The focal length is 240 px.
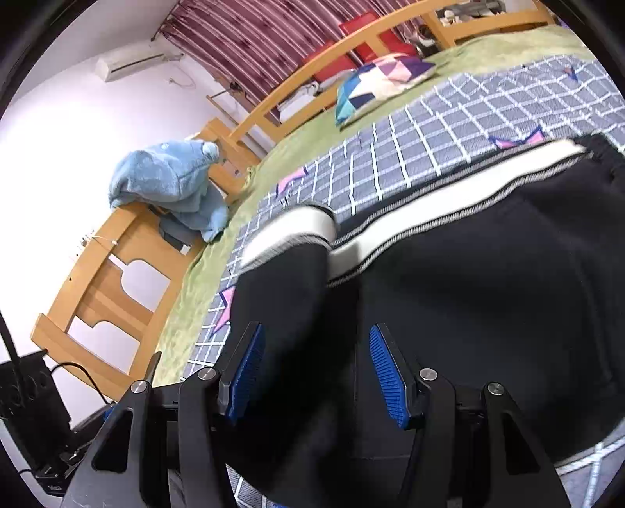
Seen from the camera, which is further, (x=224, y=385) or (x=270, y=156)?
(x=270, y=156)

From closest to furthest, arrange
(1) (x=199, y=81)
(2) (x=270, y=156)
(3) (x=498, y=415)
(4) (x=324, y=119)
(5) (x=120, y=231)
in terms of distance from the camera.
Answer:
(3) (x=498, y=415) < (5) (x=120, y=231) < (4) (x=324, y=119) < (2) (x=270, y=156) < (1) (x=199, y=81)

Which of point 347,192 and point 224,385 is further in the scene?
point 347,192

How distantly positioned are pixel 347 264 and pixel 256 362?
0.495 feet

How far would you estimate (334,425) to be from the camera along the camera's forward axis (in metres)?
0.139

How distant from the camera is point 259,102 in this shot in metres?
2.013

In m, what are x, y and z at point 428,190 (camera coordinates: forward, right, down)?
(0.186, 0.096, -0.066)

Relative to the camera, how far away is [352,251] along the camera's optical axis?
231mm

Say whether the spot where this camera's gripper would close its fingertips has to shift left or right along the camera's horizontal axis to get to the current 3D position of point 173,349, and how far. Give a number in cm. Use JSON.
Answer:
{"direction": "left", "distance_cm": 34.9}

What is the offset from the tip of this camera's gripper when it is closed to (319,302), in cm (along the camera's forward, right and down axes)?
(4.9, 0.1, -1.0)

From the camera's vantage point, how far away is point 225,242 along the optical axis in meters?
0.698

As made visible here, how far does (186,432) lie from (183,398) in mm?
15

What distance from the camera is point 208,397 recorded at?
2.54 inches

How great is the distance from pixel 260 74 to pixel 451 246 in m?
2.538

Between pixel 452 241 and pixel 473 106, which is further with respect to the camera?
pixel 473 106

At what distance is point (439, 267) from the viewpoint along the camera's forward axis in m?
0.161

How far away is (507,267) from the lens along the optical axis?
0.125 m

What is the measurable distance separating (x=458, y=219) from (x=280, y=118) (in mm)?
2017

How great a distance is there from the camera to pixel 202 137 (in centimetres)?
98.2

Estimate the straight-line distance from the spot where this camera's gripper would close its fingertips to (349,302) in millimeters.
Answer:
82

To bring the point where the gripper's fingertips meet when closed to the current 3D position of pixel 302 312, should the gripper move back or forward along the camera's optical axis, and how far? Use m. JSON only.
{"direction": "forward", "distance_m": 0.047}

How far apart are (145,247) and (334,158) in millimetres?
688

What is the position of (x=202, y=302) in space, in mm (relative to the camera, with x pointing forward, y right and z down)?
(535, -280, 87)

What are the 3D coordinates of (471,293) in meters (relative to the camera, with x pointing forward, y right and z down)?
(0.138, 0.104, 0.018)

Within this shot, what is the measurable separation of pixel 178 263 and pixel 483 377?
0.902m

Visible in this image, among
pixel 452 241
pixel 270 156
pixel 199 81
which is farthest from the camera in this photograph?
pixel 199 81

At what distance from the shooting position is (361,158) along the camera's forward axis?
1.211 ft
